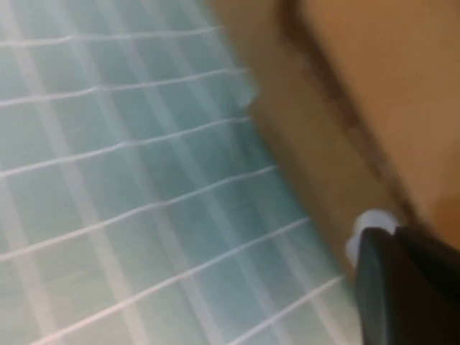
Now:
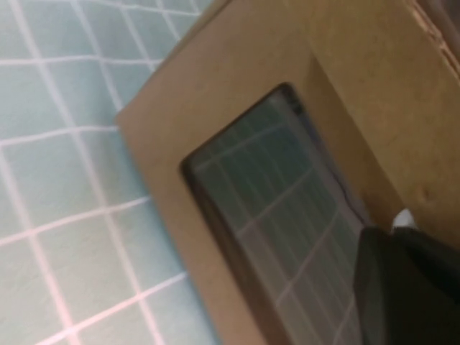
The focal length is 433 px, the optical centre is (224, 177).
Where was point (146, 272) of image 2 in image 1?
[278, 217]
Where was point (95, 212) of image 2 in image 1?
[239, 177]
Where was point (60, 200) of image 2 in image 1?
[217, 170]
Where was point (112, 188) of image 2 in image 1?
[247, 161]
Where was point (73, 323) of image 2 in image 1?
[237, 245]
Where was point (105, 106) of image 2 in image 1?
[234, 105]
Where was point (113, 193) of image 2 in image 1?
[248, 164]
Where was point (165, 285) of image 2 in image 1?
[292, 226]
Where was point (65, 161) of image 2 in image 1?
[215, 144]
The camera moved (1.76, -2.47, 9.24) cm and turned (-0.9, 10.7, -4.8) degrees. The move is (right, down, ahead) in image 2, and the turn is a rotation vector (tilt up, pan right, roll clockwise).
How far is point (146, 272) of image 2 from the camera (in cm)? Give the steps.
In image 1: (278, 217)
Lens distortion: small
Without the rotation = (278, 217) rotated by (0.9, -10.7, 4.8) degrees = (194, 211)
Disparity in y = 211 - 272 = -61 px
Pixels from centre = 211 - 177 = 34 px
Depth = (focal length × move down - pixels from centre × move ahead) / disparity = (433 × (-2.47) - 34 × 9.24) / (-61) = (-1069.51 - 314.16) / (-61) = -1383.67 / (-61) = 22.7 cm
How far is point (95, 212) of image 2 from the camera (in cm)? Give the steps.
In image 1: (239, 177)
Lens distortion: small
Without the rotation = (239, 177) rotated by (0.9, -10.7, 4.8) degrees = (158, 168)
Disparity in x = 158 - 95 = 63 px
Pixels from centre = 158 - 224 = -66 px
Depth = (focal length × move right - pixels from centre × move ahead) / disparity = (433 × 1.76 - (-66) × 9.24) / 63 = (762.08 - (-609.84)) / 63 = 1371.92 / 63 = 21.8 cm
